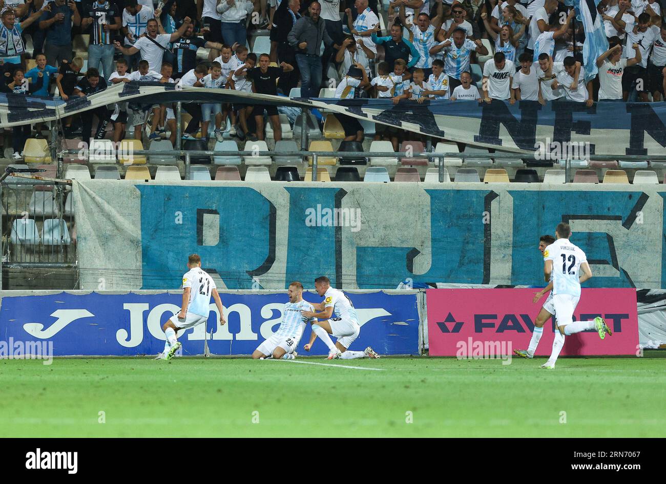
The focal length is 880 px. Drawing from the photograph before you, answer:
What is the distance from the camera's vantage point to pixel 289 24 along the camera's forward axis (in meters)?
20.3

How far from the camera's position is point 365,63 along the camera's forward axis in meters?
20.5

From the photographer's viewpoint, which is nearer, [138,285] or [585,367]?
[585,367]

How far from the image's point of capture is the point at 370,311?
1565cm

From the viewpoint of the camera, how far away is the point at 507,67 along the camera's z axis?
19656 millimetres

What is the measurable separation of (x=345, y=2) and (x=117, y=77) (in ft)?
19.7

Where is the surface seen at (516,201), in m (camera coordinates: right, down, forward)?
(3.58, -0.80, 17.19)

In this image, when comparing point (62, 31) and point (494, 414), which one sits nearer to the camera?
point (494, 414)

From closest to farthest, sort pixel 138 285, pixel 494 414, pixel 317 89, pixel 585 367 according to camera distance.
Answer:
pixel 494 414 < pixel 585 367 < pixel 138 285 < pixel 317 89

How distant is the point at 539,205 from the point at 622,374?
21.8 feet

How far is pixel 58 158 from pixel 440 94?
8224 millimetres

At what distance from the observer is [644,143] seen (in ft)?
60.2

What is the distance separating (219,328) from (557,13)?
11.6 metres

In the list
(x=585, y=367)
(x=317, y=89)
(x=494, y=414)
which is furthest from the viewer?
(x=317, y=89)

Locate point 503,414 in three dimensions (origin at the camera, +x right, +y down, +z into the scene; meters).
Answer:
(1.44, 1.46, 7.43)

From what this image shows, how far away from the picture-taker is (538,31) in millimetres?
20812

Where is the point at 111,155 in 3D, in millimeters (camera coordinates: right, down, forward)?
(-4428, -1740, 17625)

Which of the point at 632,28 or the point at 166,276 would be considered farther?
the point at 632,28

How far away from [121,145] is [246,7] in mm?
5066

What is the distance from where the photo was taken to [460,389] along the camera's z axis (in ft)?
30.0

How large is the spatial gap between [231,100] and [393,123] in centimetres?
336

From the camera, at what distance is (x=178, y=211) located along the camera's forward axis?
16.8 m

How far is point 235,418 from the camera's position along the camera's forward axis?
23.6 feet
